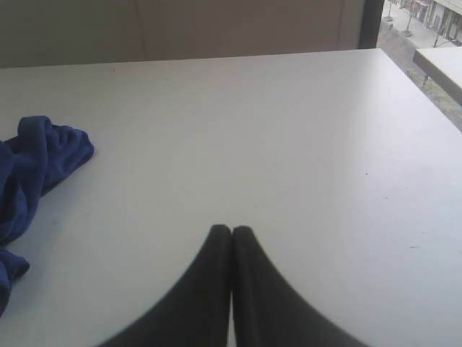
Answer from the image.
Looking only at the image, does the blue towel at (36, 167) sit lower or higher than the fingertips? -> higher
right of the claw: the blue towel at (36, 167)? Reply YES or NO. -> NO
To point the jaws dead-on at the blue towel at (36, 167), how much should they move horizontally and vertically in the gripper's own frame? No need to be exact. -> left: 20 centimeters and down: 7 centimeters
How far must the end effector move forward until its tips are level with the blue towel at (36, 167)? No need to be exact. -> roughly 25 centimeters
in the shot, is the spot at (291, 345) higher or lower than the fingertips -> lower
